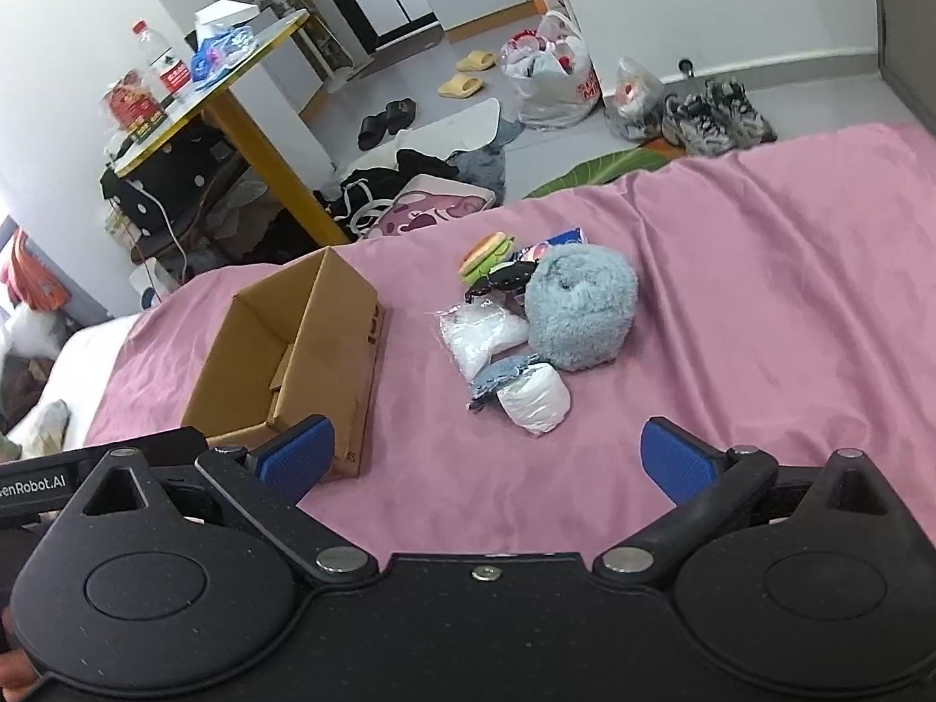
### Say the depth of the grey fluffy ball.
31cm

### How far away from the viewer does the cardboard box sit?
46cm

### In this image, is the grey fluffy ball narrower than 5.2cm?
no

